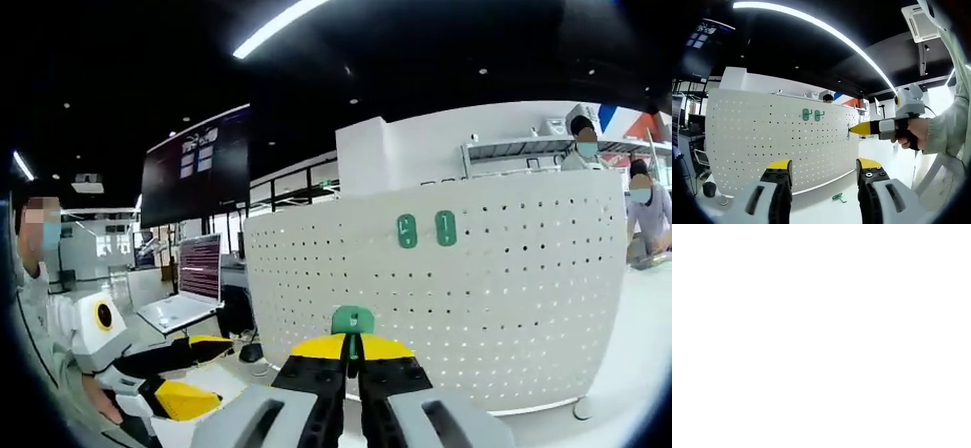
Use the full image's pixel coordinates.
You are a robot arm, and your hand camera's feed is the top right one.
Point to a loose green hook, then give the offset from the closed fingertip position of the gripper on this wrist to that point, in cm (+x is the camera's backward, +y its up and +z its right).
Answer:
(836,197), offset (-13.2, -24.7, 4.9)

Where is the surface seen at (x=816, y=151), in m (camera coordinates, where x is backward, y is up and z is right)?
(-0.365, -0.145, -0.025)

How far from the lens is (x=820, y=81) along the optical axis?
10.995 feet

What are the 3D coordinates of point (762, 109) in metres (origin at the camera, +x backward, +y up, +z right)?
(-0.262, 0.014, -0.185)

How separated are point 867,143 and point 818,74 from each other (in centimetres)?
252.7

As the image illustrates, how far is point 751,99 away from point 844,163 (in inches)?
19.37

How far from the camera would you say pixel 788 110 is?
316 millimetres

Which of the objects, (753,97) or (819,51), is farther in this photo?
(819,51)

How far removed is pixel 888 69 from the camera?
2.724m

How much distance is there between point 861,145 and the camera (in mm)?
1240

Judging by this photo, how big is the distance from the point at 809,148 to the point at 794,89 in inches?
113.43

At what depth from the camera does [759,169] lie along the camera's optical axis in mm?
224

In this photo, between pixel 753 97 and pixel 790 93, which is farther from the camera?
pixel 790 93

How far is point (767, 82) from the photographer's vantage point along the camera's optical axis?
2444 millimetres

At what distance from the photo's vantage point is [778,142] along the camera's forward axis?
0.927ft

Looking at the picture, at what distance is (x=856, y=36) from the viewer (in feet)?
5.326

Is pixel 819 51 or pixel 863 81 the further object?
pixel 863 81

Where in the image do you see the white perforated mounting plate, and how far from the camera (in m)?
(756, 139), 0.238 m

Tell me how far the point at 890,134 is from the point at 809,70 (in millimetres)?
2987
